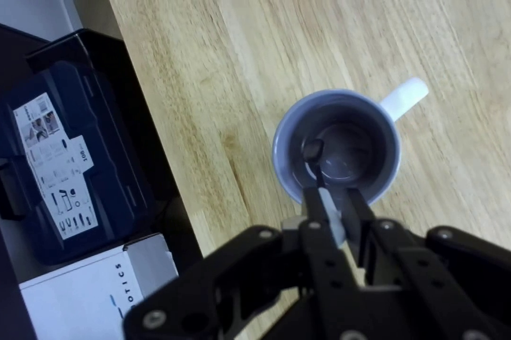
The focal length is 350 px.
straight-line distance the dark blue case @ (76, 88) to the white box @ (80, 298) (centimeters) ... 39.7
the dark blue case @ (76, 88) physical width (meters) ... 0.256
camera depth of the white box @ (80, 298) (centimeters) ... 61.8
